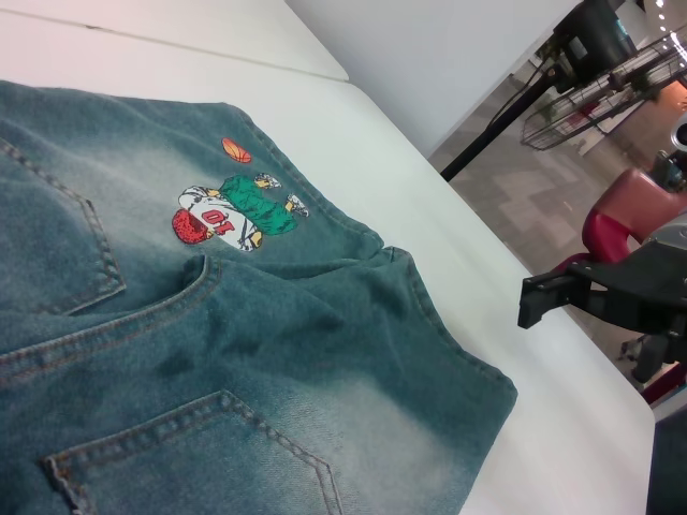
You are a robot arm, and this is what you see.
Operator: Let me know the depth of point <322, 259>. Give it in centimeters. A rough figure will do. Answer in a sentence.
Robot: Measured from the camera, point <322, 259> is 50 cm away.
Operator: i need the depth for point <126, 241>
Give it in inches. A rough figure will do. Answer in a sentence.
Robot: The distance from the camera to point <126, 241> is 14 in.
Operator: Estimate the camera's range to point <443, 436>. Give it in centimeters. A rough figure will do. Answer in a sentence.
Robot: Relative to the camera, point <443, 436> sits at a depth of 44 cm.
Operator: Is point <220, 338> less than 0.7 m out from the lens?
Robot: Yes.
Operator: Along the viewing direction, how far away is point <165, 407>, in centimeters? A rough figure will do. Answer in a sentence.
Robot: Looking through the camera, point <165, 407> is about 30 cm away.
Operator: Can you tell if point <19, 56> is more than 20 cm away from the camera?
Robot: Yes.
